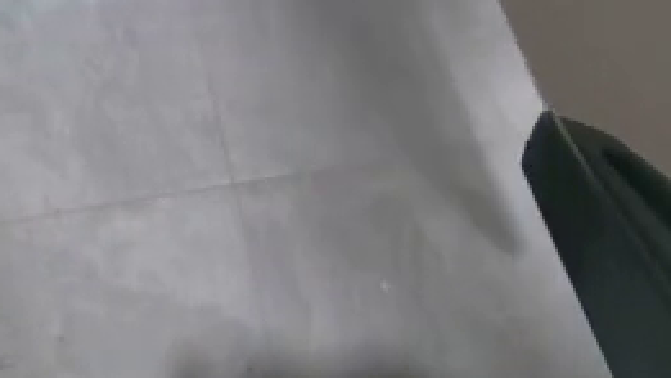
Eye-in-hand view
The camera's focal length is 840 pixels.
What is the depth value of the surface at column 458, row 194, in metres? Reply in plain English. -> Estimated at 0.90 m.
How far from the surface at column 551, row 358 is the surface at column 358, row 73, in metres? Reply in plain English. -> About 0.34 m.
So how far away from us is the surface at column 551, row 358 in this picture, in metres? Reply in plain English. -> Maybe 0.88 m.
